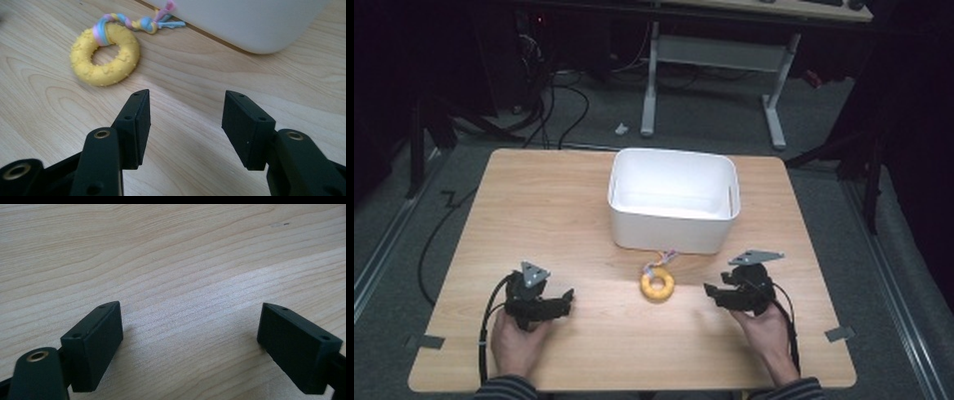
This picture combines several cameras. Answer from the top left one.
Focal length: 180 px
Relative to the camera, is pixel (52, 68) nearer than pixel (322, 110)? no
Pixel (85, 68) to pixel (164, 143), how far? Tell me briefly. ~9.8 centimetres
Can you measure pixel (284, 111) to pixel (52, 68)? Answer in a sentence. I'd say 23.2 centimetres.
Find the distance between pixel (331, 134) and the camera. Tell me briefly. About 13.8 centimetres.
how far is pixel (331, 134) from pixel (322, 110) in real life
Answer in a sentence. They're about 2.0 centimetres apart.
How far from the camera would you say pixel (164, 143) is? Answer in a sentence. The camera is 14.8 centimetres from pixel (164, 143).
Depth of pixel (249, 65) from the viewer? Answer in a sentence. It's about 16.9 centimetres away.
